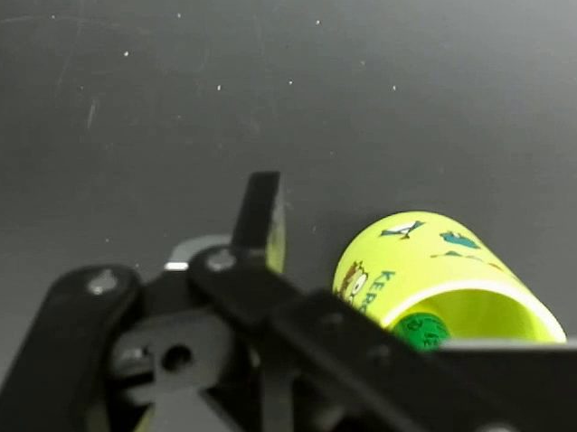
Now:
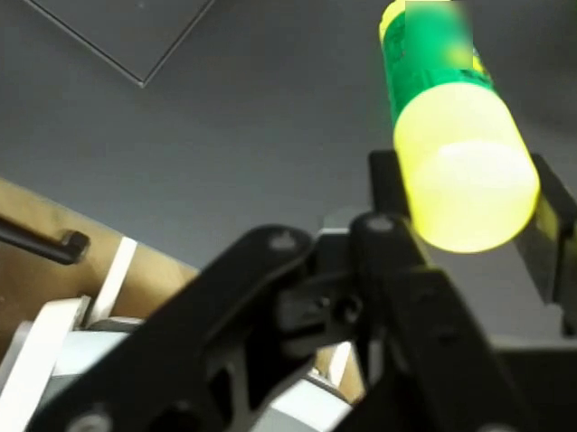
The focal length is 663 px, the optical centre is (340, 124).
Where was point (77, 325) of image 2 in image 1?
out of view
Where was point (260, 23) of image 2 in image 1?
out of view
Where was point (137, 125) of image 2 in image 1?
out of view
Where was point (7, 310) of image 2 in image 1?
out of view
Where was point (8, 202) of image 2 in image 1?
out of view
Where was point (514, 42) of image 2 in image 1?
hidden
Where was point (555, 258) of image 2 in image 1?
on the gripper
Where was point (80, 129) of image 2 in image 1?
out of view
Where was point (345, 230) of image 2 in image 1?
on the gripper
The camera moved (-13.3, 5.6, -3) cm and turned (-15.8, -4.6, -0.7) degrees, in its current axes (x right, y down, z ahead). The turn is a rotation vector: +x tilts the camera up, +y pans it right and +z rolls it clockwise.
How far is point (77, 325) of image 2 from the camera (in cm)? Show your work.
Same point in image 1: out of view, so can't triangulate
Depth by eye ~ 88.0 cm
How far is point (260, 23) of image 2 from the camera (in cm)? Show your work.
Same point in image 1: out of view, so can't triangulate
Depth by eye ~ 38.1 cm
